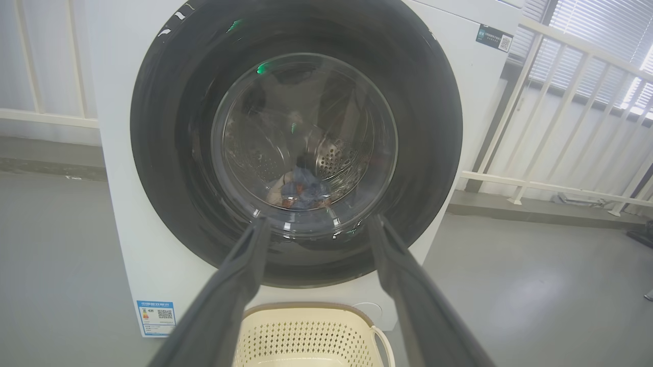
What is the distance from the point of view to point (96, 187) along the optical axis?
0.960 m

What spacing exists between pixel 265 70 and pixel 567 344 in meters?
1.058

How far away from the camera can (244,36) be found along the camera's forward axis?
28.9 centimetres

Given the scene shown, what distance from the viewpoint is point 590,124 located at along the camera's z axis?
125.5cm

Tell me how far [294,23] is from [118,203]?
1.211 feet

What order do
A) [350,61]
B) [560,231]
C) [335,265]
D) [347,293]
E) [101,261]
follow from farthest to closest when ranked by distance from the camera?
[560,231] → [101,261] → [347,293] → [335,265] → [350,61]

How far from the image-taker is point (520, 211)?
1329mm

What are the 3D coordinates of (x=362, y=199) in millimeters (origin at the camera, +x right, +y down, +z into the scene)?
(66, 38, 453)

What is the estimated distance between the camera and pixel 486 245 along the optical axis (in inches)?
43.43

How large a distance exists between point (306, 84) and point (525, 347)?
2.879 feet

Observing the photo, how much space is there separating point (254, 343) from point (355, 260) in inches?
11.33

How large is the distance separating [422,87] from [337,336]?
52.4cm

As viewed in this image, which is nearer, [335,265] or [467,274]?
[335,265]

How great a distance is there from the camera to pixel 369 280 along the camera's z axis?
525 millimetres

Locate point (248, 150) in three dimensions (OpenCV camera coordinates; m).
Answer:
(-0.127, -0.046, 0.406)

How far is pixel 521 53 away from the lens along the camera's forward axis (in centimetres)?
111.0

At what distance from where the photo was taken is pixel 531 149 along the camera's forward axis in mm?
1309

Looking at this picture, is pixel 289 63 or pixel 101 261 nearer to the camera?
pixel 289 63

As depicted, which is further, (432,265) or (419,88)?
(432,265)

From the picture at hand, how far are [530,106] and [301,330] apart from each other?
145.6 centimetres

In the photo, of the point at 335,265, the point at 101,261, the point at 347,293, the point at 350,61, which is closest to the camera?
the point at 350,61

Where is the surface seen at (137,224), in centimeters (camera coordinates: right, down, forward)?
(-30.3, 7.4, 39.1)

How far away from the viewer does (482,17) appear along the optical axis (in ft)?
1.126
